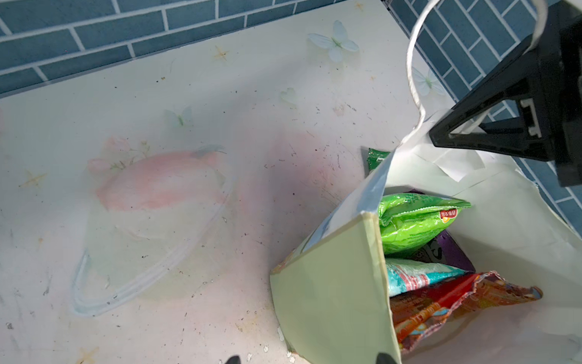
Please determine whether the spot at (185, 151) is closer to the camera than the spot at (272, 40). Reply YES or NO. YES
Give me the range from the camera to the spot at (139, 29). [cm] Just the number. 43.7
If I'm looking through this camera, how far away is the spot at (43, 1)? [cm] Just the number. 35.2
